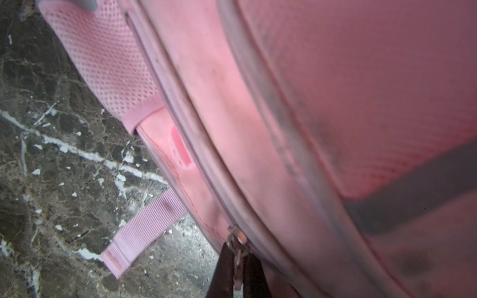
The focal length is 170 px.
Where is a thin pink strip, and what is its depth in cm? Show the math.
Pixel: (164, 211)
Edges: (130, 219), (152, 241)
Span in the image = sqrt((152 - 130)^2 + (241 - 219)^2) = 31 px
True span ≈ 2.6 cm
Depth = focal length * true span / span in the image = 170 * 2.6 / 31 = 14.3 cm
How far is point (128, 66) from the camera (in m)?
0.117
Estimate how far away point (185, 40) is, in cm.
6.1
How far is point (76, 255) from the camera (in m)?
0.157
